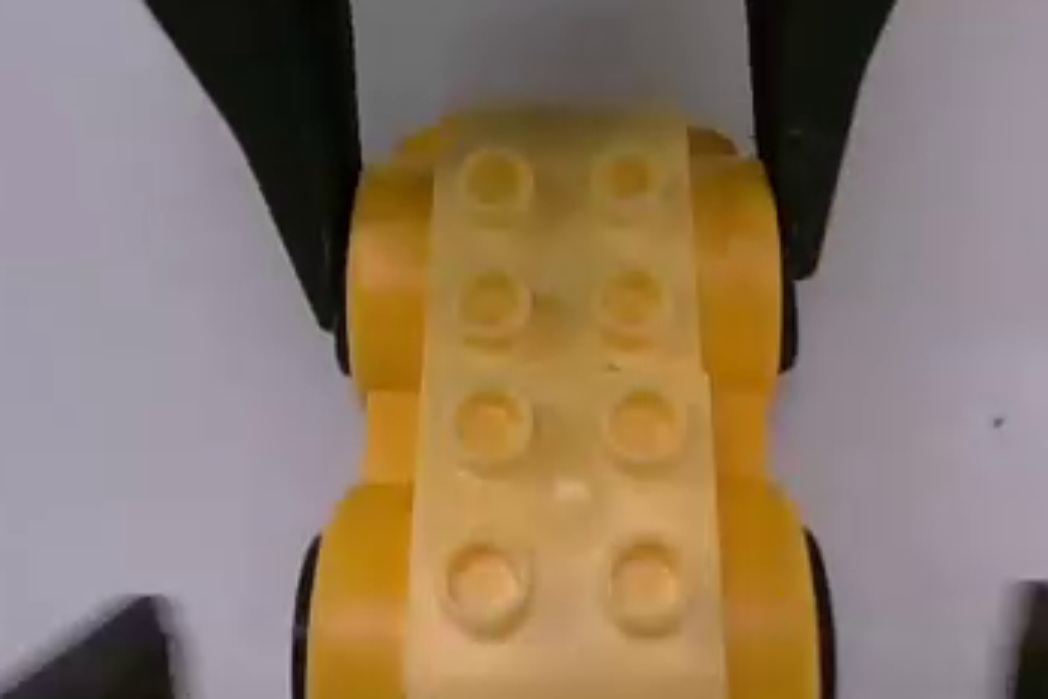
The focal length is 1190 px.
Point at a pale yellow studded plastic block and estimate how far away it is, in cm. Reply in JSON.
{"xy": [567, 619], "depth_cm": 11.8}
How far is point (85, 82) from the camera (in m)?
0.20
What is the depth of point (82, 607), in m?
0.16
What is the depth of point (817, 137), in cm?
14.3
